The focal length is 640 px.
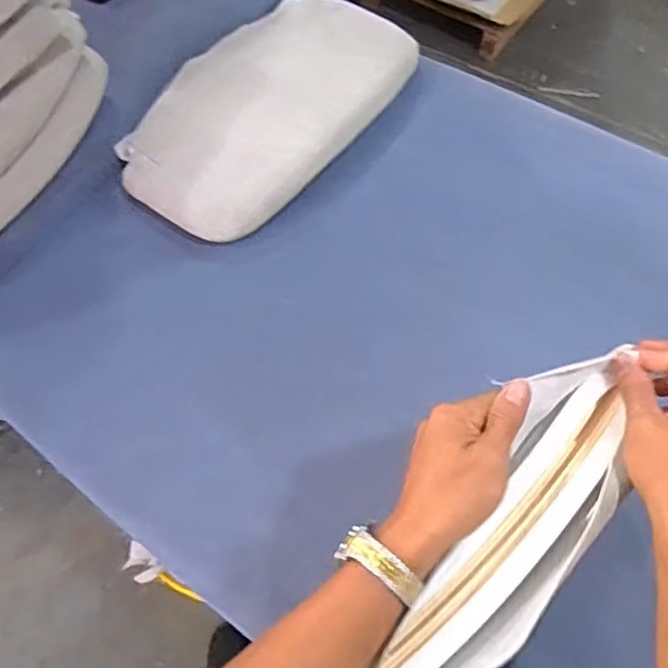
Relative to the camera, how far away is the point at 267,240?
2.579 feet

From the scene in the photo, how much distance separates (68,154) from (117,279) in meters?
0.184

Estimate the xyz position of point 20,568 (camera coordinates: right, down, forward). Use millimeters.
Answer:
(-665, 497, 1396)

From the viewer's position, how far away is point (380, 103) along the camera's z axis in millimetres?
845

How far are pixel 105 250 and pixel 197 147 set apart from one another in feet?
0.546

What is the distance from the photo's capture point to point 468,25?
1.948 meters

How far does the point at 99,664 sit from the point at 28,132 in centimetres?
111.9

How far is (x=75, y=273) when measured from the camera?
775 mm

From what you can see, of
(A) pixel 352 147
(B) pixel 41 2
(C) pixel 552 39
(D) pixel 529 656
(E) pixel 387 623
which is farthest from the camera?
(C) pixel 552 39

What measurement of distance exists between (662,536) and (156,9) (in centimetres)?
95.6

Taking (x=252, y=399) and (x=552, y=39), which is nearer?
(x=252, y=399)

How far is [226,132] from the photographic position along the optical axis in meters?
0.783

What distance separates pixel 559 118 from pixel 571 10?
57.92 inches

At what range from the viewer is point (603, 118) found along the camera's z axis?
71.55 inches

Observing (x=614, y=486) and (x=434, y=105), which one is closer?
(x=614, y=486)

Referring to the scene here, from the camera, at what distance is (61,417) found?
73.6 centimetres

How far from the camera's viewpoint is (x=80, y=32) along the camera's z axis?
30.22 inches

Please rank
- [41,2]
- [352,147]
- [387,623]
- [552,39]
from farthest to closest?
[552,39]
[352,147]
[41,2]
[387,623]

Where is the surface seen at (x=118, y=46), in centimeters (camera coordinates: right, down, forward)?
(-30.7, -41.0, 91.2)

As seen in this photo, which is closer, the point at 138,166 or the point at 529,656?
the point at 529,656

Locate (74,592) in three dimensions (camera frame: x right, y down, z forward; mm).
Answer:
(-540, 538, 1372)

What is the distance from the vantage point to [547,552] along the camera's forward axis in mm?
435

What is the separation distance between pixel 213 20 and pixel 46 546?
1119mm
